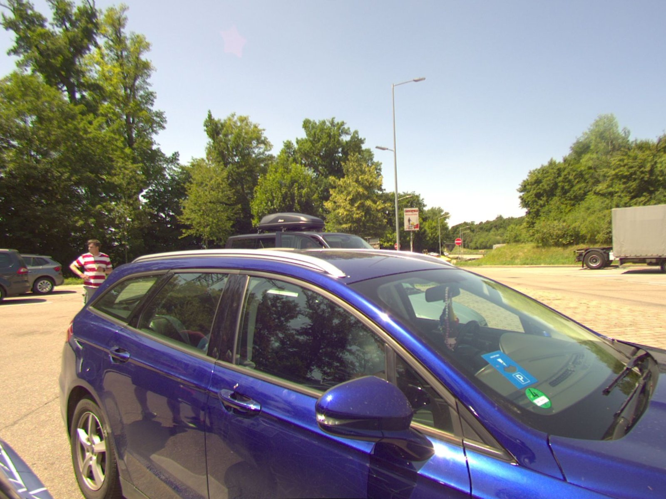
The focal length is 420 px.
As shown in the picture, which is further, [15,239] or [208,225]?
[208,225]

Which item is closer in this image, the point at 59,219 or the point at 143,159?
the point at 59,219

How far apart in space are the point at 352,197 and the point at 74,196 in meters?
18.1

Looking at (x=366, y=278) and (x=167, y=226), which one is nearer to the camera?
(x=366, y=278)

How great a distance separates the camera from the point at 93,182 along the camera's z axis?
26272 millimetres

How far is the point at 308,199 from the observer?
35926mm

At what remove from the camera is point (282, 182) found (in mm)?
34899

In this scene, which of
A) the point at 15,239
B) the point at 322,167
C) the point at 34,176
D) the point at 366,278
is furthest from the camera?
the point at 322,167

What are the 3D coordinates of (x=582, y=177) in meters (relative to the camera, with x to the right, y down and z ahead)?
(28.66, -8.04, 47.67)

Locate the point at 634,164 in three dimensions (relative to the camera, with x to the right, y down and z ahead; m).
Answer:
(25.78, -7.09, 35.38)

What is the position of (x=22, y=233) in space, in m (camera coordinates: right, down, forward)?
(-18.81, -0.98, 25.20)

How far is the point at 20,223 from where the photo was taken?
23486 millimetres

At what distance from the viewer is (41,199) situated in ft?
81.5

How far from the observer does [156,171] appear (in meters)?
44.6

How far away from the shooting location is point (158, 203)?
1469 inches

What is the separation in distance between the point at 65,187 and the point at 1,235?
432cm

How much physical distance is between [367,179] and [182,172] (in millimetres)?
24886

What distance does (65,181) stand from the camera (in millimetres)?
24857

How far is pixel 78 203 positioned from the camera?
2578 cm

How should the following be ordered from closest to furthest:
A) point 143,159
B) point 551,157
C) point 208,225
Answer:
point 208,225
point 143,159
point 551,157

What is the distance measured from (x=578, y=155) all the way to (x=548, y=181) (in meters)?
6.97

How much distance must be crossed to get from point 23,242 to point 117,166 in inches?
296

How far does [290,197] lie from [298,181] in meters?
2.05
